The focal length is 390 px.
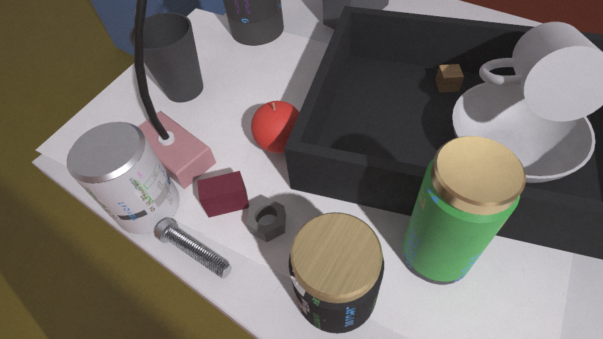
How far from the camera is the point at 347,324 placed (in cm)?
33.3

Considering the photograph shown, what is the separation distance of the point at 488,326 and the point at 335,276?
17.1 cm

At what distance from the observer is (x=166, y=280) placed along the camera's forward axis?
107.1 centimetres

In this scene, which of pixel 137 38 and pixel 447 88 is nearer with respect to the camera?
pixel 137 38

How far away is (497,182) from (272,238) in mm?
233

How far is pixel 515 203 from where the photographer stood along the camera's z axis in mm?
278

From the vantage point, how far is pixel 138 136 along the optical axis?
37.3cm

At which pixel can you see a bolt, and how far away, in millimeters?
(191, 247), 402 millimeters

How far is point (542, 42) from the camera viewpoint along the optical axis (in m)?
0.382

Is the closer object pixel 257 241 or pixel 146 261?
pixel 257 241

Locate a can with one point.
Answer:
[124, 176]

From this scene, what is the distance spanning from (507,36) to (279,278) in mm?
406

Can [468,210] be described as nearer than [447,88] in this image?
Yes

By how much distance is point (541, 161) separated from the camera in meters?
0.446

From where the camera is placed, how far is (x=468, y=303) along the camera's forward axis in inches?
14.49

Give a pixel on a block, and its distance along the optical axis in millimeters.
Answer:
(223, 194), 413 millimeters

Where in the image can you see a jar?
(336,271)

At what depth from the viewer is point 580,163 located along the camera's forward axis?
397 millimetres

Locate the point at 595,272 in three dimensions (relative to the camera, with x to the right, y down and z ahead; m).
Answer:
(0.285, 0.099, 0.377)

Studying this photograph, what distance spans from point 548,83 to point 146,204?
0.403 metres

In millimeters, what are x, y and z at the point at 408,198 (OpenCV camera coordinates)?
(109, 29, 399)
